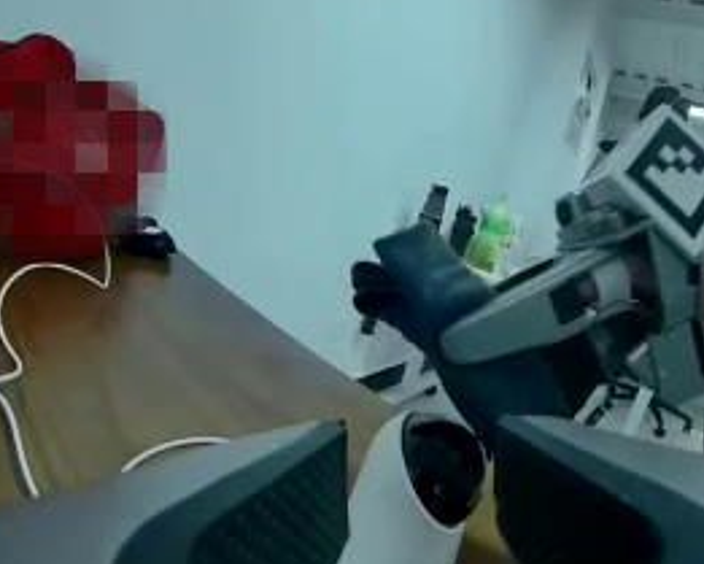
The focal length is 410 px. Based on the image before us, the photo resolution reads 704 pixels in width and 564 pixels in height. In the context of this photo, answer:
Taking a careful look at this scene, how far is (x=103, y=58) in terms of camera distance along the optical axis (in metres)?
0.678

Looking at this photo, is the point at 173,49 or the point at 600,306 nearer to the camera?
the point at 600,306

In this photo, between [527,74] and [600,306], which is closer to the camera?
[600,306]

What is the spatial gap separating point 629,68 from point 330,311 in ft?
14.346

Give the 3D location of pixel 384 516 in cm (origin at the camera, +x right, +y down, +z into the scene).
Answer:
(1.4, 12.4, 20.3)

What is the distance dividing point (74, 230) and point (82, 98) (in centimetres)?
22.6

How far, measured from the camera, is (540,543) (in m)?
0.078

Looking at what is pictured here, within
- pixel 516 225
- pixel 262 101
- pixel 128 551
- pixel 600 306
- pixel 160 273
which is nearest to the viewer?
pixel 128 551

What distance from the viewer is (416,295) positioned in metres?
0.213

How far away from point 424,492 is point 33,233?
0.546m

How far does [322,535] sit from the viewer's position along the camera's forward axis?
91 millimetres

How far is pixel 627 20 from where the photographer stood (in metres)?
2.504

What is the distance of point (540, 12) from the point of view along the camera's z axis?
194.2 centimetres

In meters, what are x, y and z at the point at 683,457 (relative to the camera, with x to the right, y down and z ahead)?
(0.059, 0.034, 0.058)

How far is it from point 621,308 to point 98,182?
64.1 centimetres

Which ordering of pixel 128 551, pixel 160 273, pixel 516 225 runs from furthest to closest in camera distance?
pixel 516 225 > pixel 160 273 > pixel 128 551

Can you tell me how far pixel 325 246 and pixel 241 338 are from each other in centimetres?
89.8

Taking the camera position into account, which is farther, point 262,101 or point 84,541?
point 262,101

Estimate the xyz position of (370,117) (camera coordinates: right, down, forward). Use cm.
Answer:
(5.5, -54.8, 128.7)

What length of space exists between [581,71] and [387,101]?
68.60 inches

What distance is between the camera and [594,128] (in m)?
2.856

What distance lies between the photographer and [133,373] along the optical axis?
36.0 cm

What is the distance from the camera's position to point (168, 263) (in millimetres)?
658
